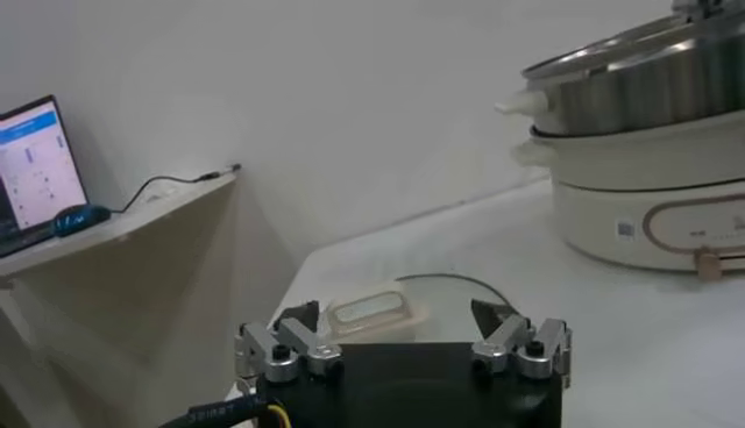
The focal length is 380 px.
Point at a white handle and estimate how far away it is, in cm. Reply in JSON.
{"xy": [526, 102], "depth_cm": 40.8}
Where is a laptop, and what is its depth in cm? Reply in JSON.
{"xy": [40, 177], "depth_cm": 78.4}
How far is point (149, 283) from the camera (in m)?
0.892
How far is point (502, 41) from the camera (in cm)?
67.8
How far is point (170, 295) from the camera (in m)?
0.898
